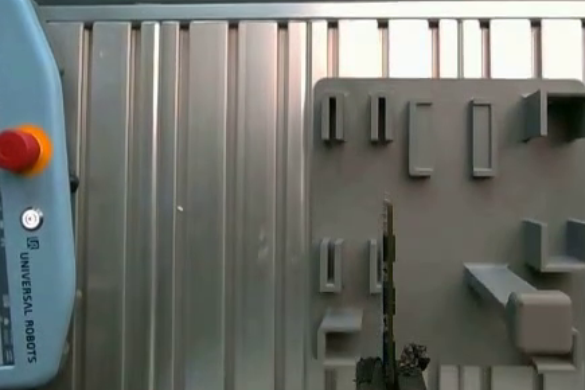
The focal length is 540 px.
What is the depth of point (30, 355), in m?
0.380
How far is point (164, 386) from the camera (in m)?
0.413
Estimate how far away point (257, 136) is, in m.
0.417
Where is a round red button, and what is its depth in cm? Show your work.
Pixel: (15, 151)
Edge pixels: (16, 131), (16, 171)
Size in pixels = 171 - 131 = 40 px
True size: about 2.8 cm
Distance = focal length * true size / size in pixels = 540 * 2.8 / 40 = 37.8 cm
